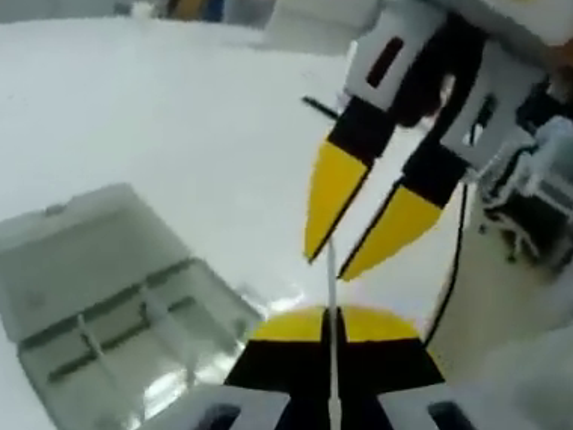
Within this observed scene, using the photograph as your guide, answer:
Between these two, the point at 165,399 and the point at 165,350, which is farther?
the point at 165,350

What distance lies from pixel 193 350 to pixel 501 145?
241 millimetres

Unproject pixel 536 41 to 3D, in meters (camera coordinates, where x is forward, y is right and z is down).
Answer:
(0.083, 0.097, -0.065)

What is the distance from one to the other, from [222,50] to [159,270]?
0.820 metres

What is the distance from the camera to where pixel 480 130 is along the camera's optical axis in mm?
111

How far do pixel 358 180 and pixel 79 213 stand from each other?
261mm

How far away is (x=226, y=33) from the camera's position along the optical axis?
106.0 cm

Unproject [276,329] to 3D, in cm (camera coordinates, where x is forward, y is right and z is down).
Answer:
(9.8, -0.4, 3.7)

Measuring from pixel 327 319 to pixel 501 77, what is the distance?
0.387 ft

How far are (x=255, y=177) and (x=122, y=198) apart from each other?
0.188 meters

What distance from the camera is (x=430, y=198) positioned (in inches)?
4.49

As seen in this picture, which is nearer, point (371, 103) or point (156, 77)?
point (371, 103)

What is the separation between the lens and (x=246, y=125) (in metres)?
0.530

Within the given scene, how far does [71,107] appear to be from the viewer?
0.393 metres

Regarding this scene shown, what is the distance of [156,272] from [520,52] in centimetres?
25.4

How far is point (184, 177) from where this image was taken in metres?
0.377

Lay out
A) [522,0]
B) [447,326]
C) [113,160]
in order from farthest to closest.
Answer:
[447,326], [113,160], [522,0]

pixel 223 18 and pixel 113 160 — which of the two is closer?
pixel 113 160

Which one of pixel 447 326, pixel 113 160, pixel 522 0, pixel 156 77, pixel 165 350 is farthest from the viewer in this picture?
pixel 447 326

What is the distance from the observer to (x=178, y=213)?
331 millimetres

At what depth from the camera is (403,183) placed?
116 millimetres

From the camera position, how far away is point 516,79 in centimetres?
9.9

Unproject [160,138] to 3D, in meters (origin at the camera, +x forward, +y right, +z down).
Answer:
(0.420, -0.180, -0.102)
